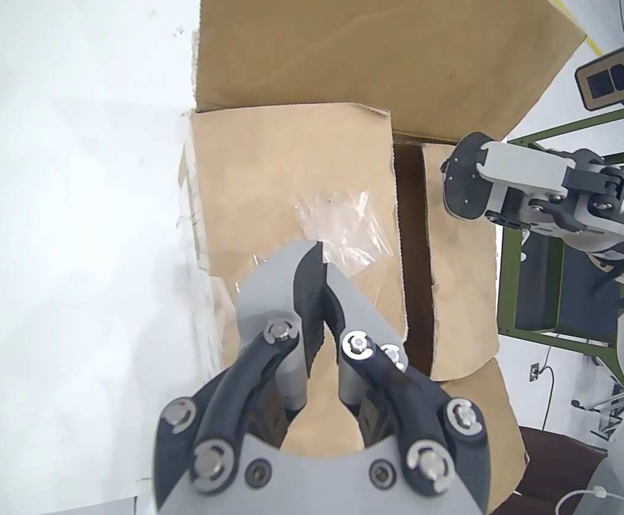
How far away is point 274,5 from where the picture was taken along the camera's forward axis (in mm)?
142

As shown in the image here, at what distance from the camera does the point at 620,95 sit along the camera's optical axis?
0.179 m

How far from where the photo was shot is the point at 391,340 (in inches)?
3.58

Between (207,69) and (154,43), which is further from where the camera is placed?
(154,43)

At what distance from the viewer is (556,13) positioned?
19.3 cm

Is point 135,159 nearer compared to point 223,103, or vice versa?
point 223,103

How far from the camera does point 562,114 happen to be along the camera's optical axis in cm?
192.4

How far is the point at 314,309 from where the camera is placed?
11.3cm

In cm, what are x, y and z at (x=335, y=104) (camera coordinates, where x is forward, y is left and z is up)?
(20.7, -1.7, 10.8)

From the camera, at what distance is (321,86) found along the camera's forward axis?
0.191m

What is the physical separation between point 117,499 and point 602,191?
19.54 inches

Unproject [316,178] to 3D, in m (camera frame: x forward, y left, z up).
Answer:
(0.203, -0.003, 0.054)

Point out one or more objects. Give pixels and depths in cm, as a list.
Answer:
- cardboard box [370,33]: 17.1 cm
- white worktop [65,218]: 26.9 cm

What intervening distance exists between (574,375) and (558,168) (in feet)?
9.856

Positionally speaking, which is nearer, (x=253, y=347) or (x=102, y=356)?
(x=253, y=347)

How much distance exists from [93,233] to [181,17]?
248 mm

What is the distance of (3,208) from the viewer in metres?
0.247

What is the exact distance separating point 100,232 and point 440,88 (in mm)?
328
